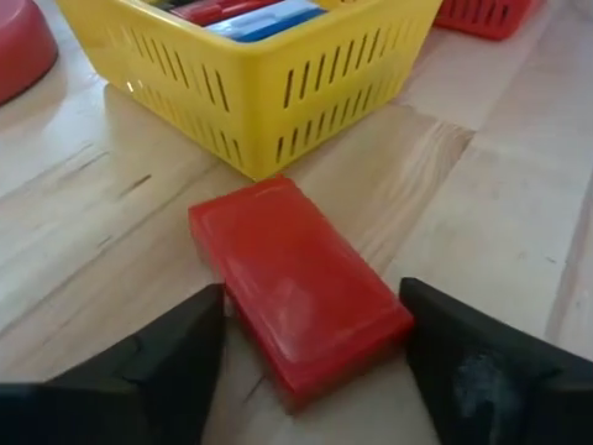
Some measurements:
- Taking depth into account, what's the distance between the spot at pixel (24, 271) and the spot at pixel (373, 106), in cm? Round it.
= 15
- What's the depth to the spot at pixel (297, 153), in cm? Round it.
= 15
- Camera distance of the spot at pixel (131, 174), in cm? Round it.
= 15
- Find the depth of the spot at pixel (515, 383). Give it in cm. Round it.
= 6
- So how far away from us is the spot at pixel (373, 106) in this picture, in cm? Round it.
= 18
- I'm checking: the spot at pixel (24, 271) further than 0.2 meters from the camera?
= No.
